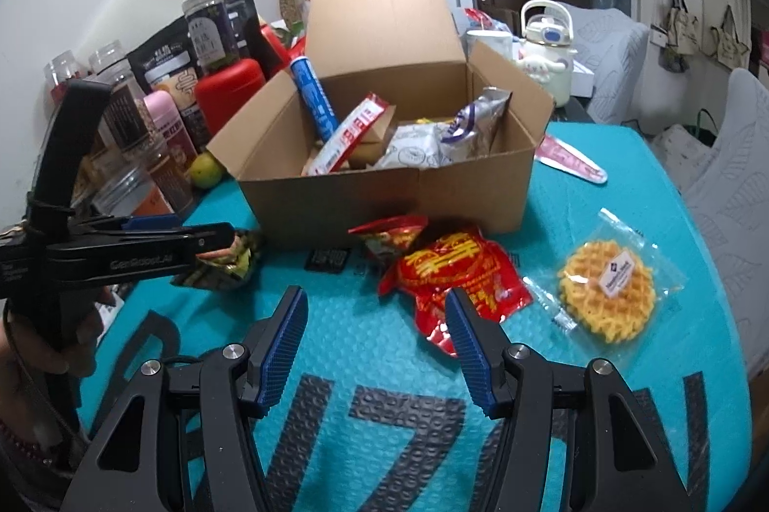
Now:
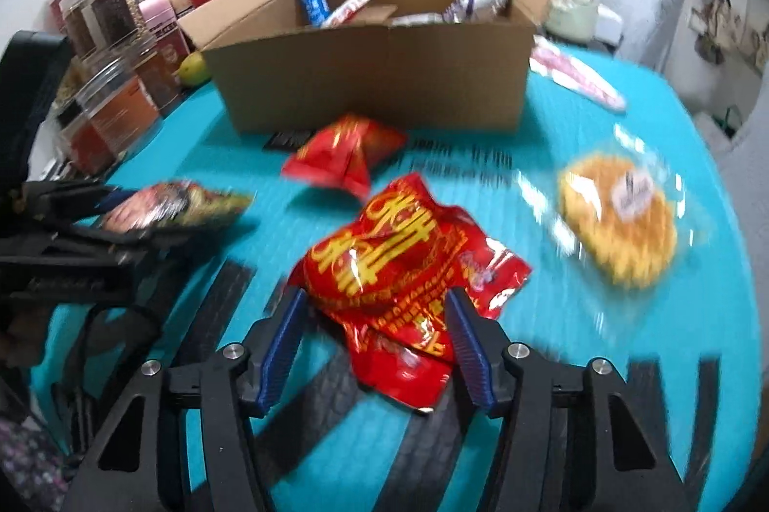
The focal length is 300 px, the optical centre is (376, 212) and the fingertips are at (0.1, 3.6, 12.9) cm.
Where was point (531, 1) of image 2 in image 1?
[529, 119]
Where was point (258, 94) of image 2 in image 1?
[295, 221]
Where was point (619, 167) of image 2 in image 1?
[604, 253]
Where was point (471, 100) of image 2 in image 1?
[483, 213]
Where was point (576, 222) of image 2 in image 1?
[575, 309]
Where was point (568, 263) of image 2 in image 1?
[572, 338]
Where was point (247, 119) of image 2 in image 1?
[284, 240]
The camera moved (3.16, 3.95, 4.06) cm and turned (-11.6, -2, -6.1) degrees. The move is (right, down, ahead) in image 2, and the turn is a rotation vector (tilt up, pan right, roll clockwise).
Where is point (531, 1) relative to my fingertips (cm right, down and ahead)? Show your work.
Same point in image 1: (529, 119)
Lens distortion: too large to triangulate
Depth by eye ≈ 13.9 cm
Right of the camera ≈ 10.1 cm
Down from the camera ≈ -13.7 cm
From the fingertips = (right, down, depth) - fingertips = (10.1, -13.7, 13.9) - (0.1, 3.6, 12.9) = (10.0, -17.3, 1.0) cm
If I closed now, would that point be between the fingertips? no
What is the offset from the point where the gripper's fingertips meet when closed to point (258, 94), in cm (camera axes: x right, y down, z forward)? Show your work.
Same point in image 1: (295, 221)
Lens distortion: too large to triangulate
Depth by eye ≈ 19.9 cm
Right of the camera ≈ -8.7 cm
Down from the camera ≈ -8.8 cm
From the fingertips = (right, down, depth) - fingertips = (-8.7, -8.8, 19.9) - (0.1, 3.6, 12.9) = (-8.8, -12.4, 7.0) cm
If I closed now, would that point be between the fingertips? no
